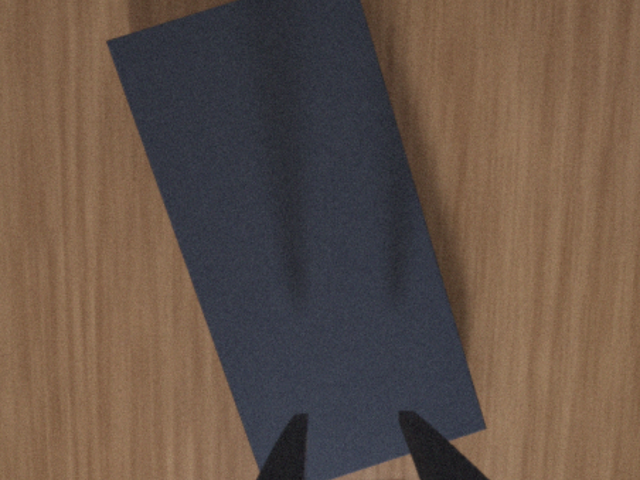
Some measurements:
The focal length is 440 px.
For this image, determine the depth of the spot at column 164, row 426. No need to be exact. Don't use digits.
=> seventeen centimetres
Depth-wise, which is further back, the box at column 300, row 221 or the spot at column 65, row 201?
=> the spot at column 65, row 201
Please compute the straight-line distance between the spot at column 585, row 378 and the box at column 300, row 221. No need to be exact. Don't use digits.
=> thirteen centimetres
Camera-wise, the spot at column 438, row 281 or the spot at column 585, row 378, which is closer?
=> the spot at column 438, row 281
